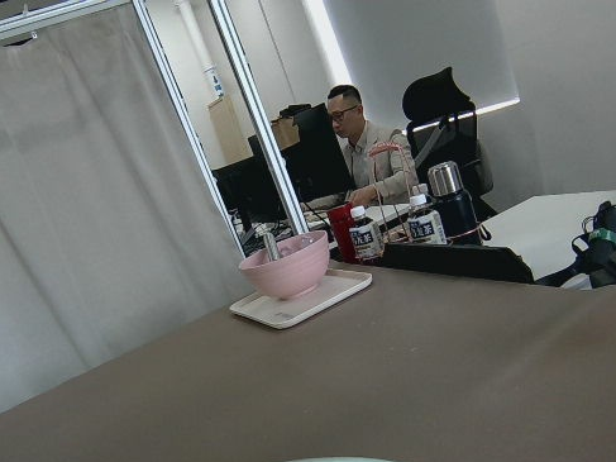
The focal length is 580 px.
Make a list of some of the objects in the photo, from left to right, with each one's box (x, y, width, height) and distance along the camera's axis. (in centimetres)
white tray: [230, 268, 142, 61]; 116.0 cm
pink bowl: [239, 230, 90, 69]; 114.7 cm
red can: [328, 203, 31, 60]; 131.1 cm
white bottle: [349, 206, 34, 57]; 125.4 cm
white bottle: [407, 187, 40, 57]; 111.7 cm
black thermos: [428, 161, 54, 83]; 113.4 cm

